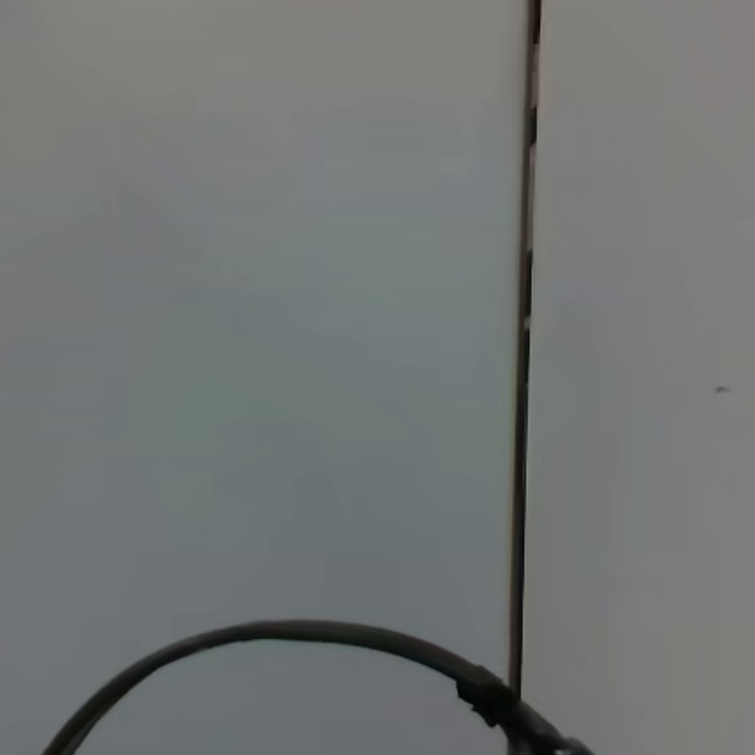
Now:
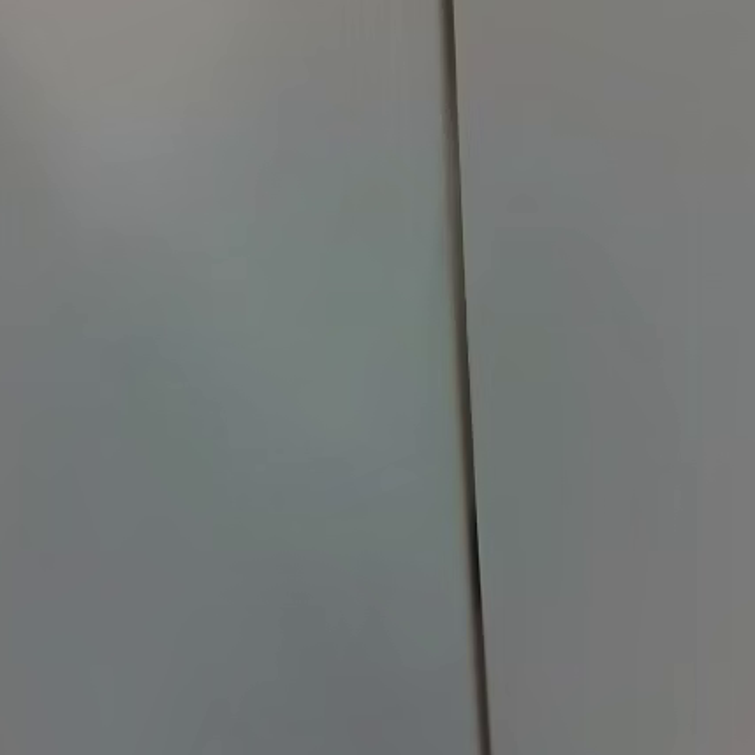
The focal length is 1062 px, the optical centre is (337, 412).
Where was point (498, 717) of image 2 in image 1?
[539, 631]
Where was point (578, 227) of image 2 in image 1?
[675, 92]
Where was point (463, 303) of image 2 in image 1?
[534, 171]
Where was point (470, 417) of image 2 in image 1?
[532, 301]
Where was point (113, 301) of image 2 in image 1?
[115, 142]
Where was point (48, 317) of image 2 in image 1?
[33, 155]
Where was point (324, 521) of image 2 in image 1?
[353, 409]
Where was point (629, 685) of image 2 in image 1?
[689, 603]
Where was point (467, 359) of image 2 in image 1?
[533, 235]
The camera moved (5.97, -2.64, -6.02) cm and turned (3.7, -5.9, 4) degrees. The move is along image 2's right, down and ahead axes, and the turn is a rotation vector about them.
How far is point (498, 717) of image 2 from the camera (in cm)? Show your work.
In image 1: (539, 631)
Lens distortion: small
Without the rotation = (539, 631) rotated by (-3.7, 5.9, -4) degrees = (677, 691)
Shift in x = 677 - 498 = 179 px
Pixels from centre = 677 - 337 = 340 px
Depth = (focal length * move right - pixels from centre * move ahead) / shift = (1062 * 5.97 - 340 * (-6.02)) / 179 = (6340.14 - (-2046.8)) / 179 = 8386.94 / 179 = 46.9 cm
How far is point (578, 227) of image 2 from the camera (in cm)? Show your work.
In image 1: (675, 92)
Lens distortion: small
Without the rotation = (675, 92) rotated by (-3.7, 5.9, -4) degrees = (771, 128)
Shift in x = 771 - 578 = 193 px
Pixels from centre = 771 - 337 = 434 px
Depth = (focal length * move right - pixels from centre * move ahead) / shift = (1062 * 5.97 - 434 * (-6.02)) / 193 = (6340.14 - (-2612.68)) / 193 = 8952.82 / 193 = 46.4 cm
